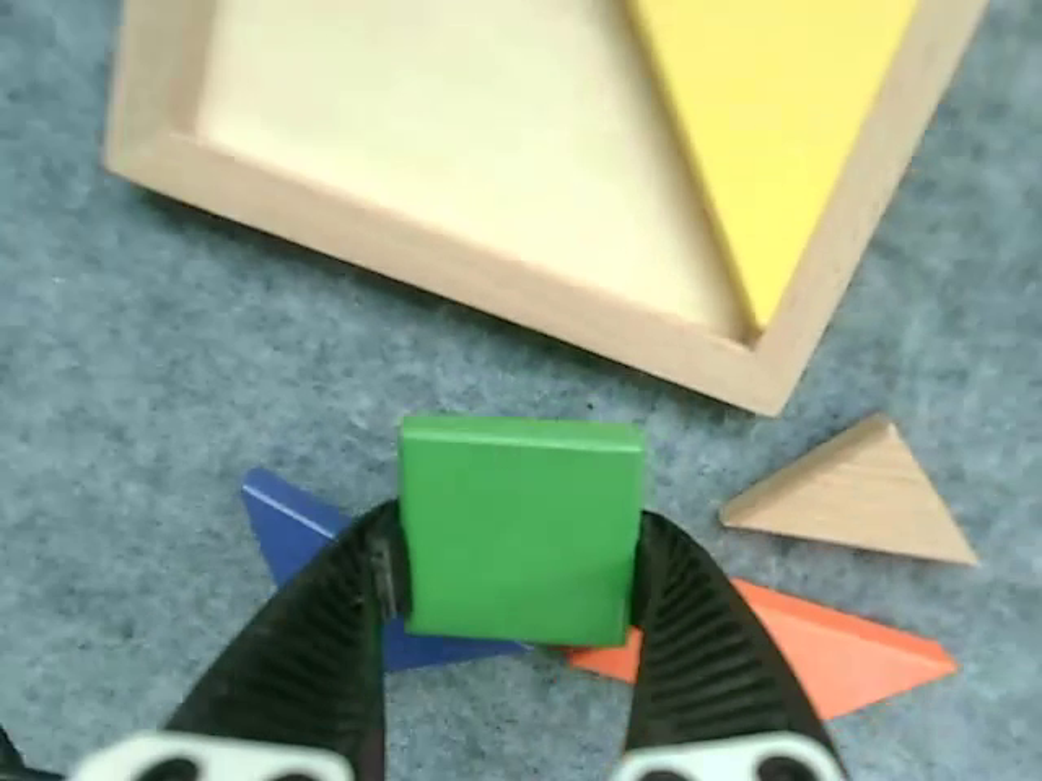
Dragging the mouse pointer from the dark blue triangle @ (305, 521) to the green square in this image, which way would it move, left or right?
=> Right.
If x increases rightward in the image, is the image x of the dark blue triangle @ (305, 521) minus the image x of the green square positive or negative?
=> Negative.
